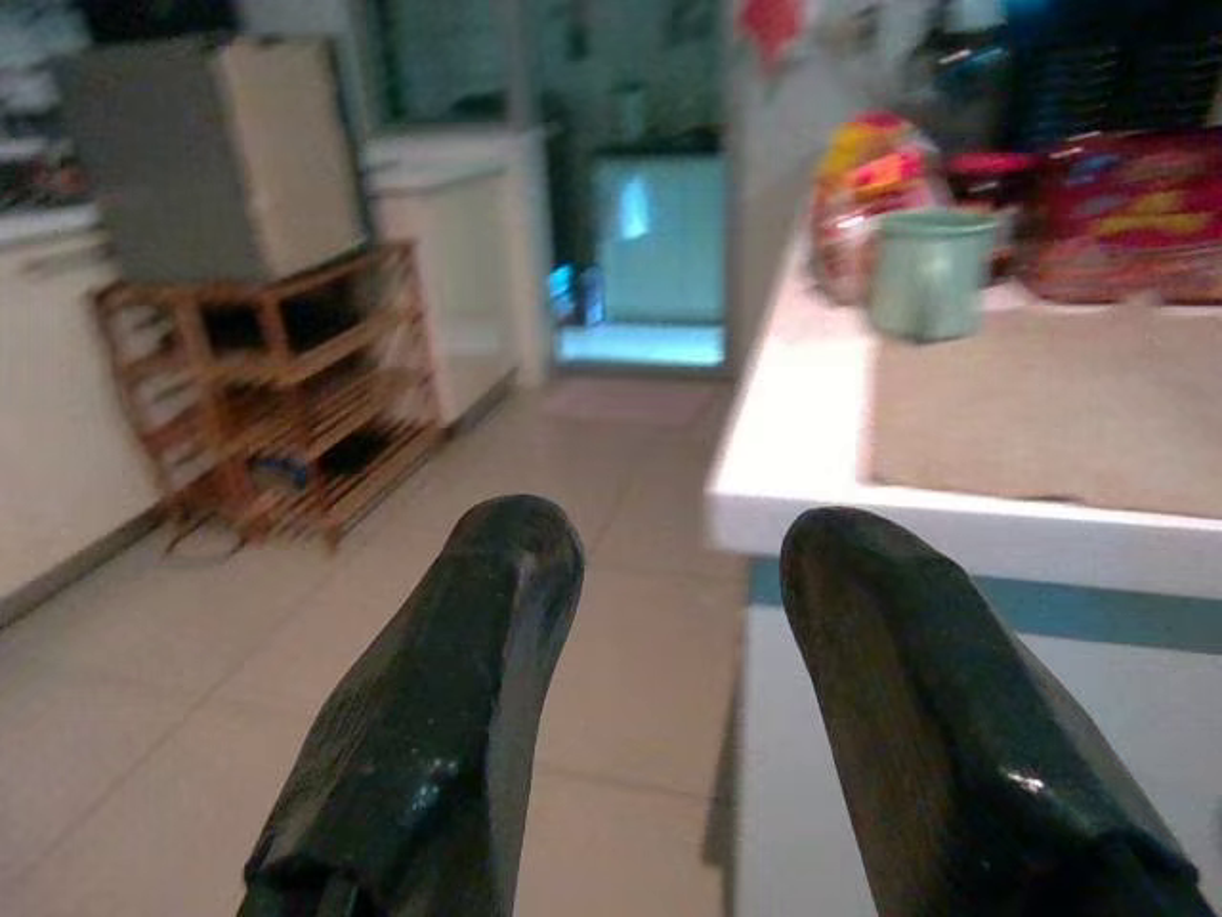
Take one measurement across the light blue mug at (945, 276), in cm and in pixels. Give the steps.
Physical span ≈ 7.5 cm
Edge pixels: (875, 266), (986, 282)
Apparent span = √((986 − 875)² + (282 − 266)²) = 112 px
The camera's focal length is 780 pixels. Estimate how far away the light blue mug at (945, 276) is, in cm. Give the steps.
Depth = focal length × physical span / apparent span = 780 × 7.5 / 112 = 52.2 cm
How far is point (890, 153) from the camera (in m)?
0.603
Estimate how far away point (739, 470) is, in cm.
39.8
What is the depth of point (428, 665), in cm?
6.4
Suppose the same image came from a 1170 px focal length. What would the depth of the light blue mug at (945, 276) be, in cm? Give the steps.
Depth = focal length × physical span / apparent span = 1170 × 7.5 / 112 = 78.3 cm
